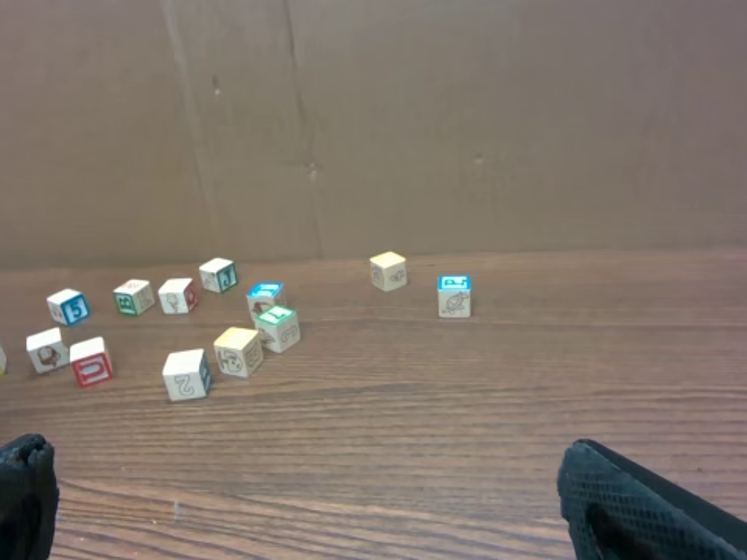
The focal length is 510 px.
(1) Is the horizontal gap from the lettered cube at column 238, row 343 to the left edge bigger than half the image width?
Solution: No
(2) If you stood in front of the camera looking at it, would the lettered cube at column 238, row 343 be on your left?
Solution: No
